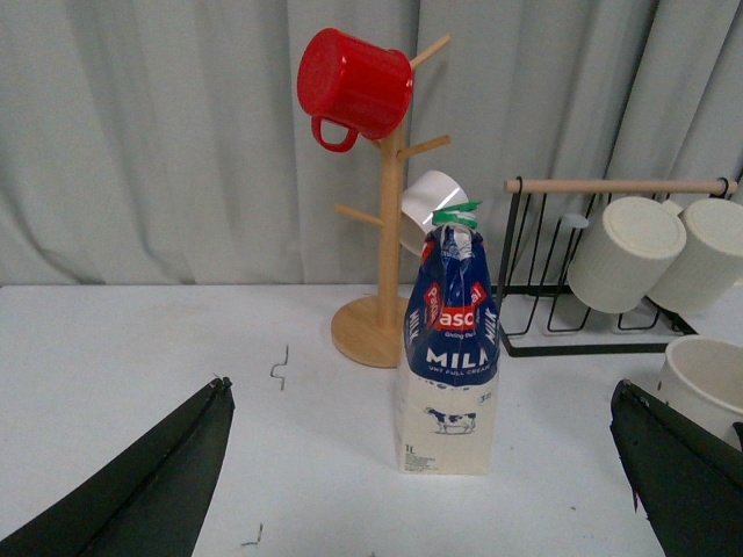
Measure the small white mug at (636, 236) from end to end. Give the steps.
True size ≈ 12.6 cm
Edges: (582, 302), (666, 201)
Size in pixels = √((666 − 582)² + (302 − 201)²) = 131 px
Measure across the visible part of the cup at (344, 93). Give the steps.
True size ≈ 9.1 cm
Edges: (297, 77), (405, 114)
Size in pixels = √((405 − 297)² + (114 − 77)²) = 114 px
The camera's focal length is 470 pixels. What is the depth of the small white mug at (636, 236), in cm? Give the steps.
Distance = focal length × true size ÷ size in pixels = 470 × 12.6 ÷ 131 = 45.2 cm
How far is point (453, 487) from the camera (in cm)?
36.7
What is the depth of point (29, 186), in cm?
52.0
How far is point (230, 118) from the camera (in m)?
0.48
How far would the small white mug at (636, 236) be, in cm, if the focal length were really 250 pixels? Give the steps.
Distance = focal length × true size ÷ size in pixels = 250 × 12.6 ÷ 131 = 24.0 cm
